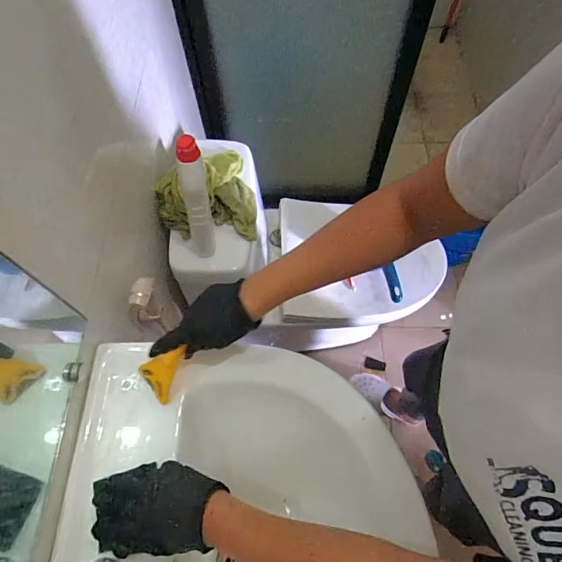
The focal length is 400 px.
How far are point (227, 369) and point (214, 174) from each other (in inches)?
17.05

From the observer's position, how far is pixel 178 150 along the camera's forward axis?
56.1 centimetres

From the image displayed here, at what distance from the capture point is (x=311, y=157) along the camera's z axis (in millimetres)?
1398

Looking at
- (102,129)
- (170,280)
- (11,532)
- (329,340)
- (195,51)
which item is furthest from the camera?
(329,340)

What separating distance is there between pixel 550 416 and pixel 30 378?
575 mm

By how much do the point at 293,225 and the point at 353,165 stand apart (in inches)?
21.46

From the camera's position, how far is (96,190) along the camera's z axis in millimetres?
709

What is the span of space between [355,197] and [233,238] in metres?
0.937

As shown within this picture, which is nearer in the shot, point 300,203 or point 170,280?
point 170,280

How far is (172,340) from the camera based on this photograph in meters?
0.480

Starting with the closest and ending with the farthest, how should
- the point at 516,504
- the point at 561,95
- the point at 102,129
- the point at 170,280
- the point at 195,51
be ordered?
the point at 561,95
the point at 516,504
the point at 102,129
the point at 170,280
the point at 195,51

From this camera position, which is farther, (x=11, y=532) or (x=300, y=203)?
(x=300, y=203)

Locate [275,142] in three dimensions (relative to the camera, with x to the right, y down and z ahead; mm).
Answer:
(-17, -454, 1316)

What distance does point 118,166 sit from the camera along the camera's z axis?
735 millimetres

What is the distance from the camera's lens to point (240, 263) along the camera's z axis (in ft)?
2.583

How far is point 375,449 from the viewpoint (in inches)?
19.82

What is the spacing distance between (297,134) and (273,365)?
37.59 inches

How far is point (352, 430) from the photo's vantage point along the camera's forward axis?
19.95 inches

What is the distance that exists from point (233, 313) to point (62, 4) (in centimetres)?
46.0

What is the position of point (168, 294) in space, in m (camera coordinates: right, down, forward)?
(-0.224, 0.027, 0.800)

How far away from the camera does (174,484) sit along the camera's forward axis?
0.454 metres

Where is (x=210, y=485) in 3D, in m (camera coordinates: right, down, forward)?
(-0.079, 0.229, 0.449)

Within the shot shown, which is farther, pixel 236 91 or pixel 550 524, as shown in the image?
pixel 236 91
